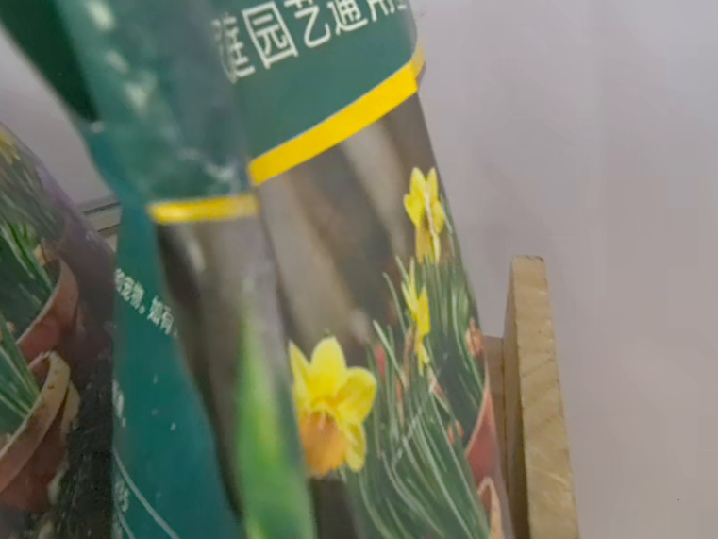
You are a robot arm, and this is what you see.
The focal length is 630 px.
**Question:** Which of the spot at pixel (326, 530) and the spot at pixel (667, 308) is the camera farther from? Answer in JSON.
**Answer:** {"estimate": "spot at pixel (667, 308)"}

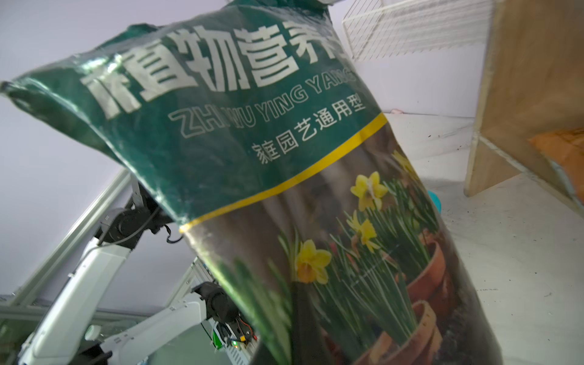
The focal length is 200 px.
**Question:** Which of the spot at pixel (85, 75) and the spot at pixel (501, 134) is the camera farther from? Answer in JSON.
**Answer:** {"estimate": "spot at pixel (501, 134)"}

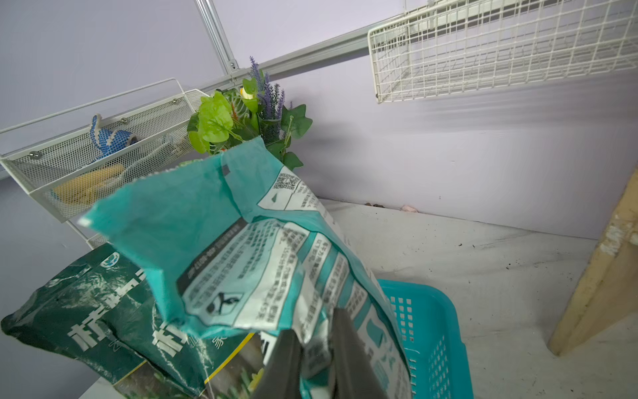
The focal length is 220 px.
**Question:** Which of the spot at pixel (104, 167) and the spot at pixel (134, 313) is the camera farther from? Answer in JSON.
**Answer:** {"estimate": "spot at pixel (104, 167)"}

